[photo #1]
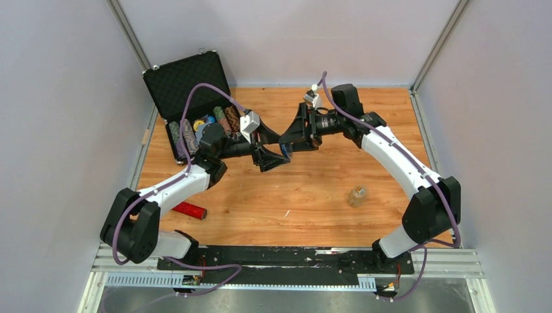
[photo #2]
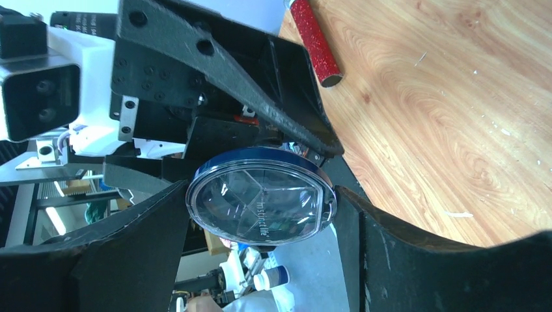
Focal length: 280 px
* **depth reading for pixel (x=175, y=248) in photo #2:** 4.8in
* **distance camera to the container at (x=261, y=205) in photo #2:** 5.2in
